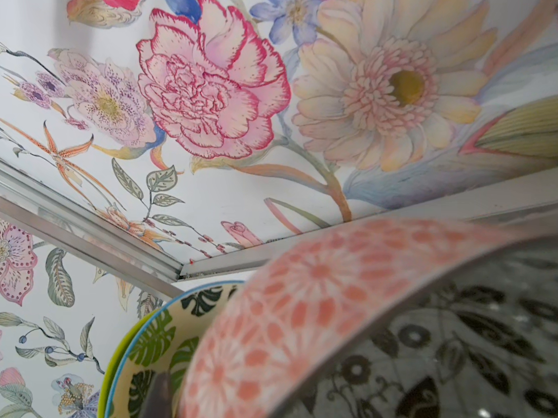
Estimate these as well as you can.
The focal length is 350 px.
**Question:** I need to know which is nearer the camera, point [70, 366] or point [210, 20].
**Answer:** point [210, 20]

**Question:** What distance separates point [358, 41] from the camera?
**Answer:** 211 mm

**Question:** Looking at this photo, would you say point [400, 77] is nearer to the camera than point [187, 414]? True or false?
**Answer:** false

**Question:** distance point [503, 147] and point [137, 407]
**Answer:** 242 mm

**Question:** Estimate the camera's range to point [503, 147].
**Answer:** 244 mm

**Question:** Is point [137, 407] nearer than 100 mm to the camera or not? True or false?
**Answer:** false

